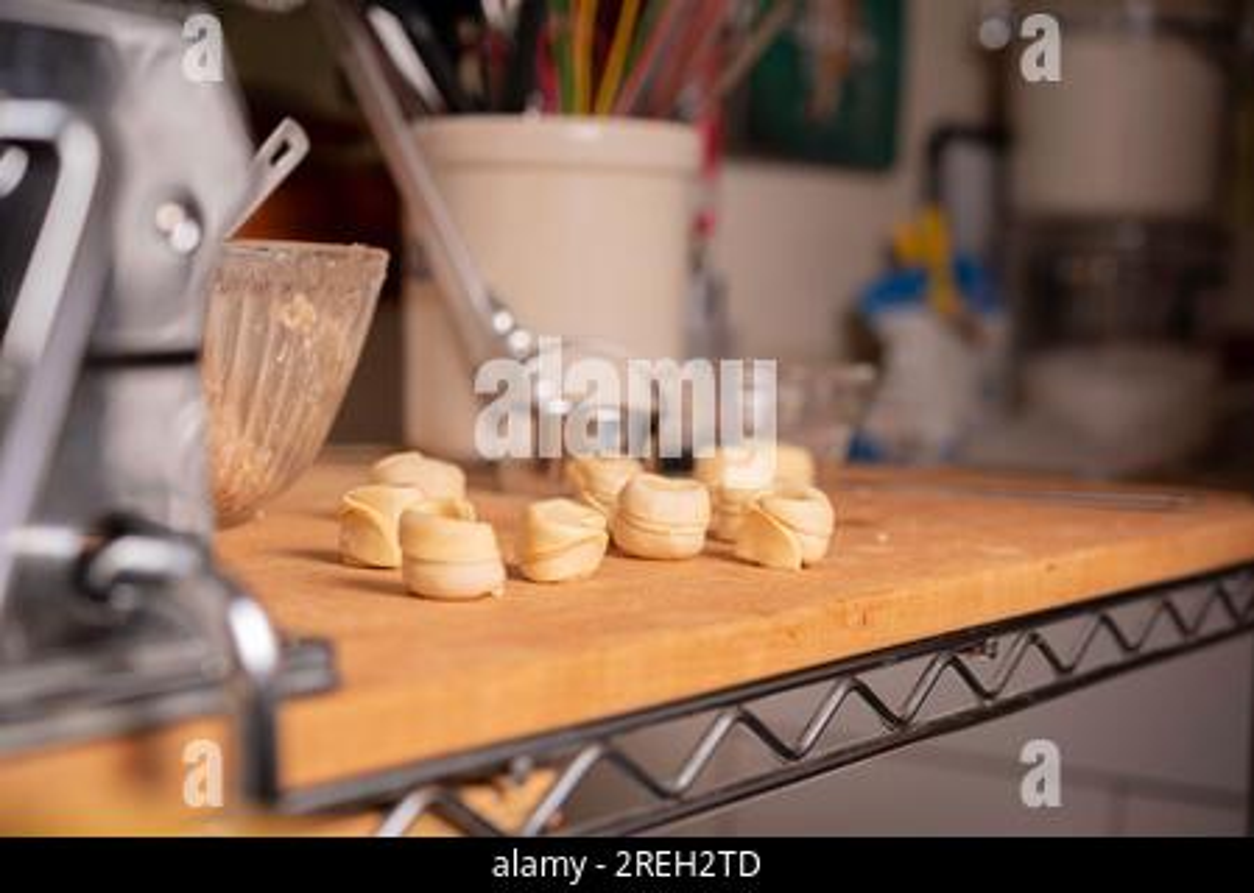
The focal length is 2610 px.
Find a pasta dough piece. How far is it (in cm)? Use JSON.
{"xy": [788, 528], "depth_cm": 90.5}
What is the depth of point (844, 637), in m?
0.852
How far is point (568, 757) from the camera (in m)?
0.778
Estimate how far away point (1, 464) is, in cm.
68.7
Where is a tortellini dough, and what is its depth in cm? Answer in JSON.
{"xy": [451, 553], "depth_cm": 81.9}
